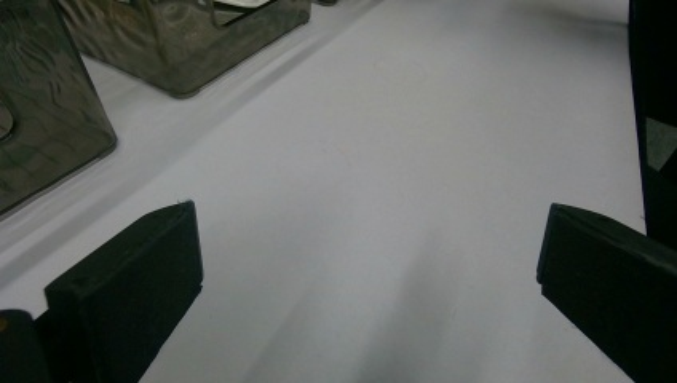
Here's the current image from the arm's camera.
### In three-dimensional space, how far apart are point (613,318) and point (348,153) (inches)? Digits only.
5.9

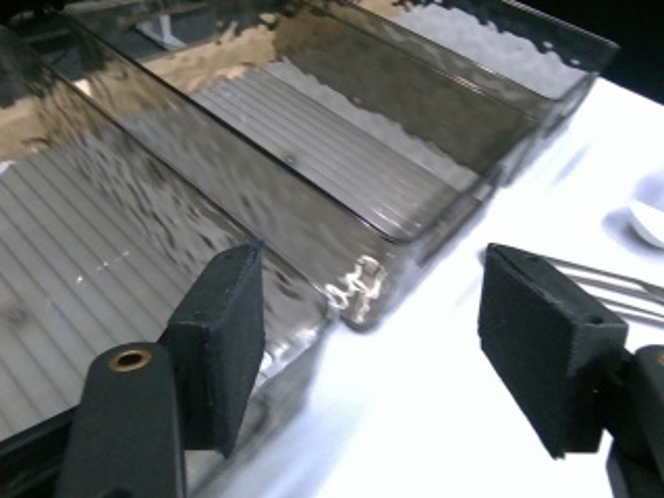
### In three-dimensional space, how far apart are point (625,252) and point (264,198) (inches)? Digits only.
10.4

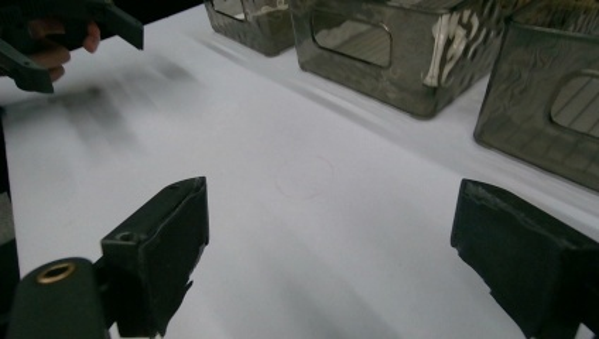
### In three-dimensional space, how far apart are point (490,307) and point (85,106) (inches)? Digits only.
15.4

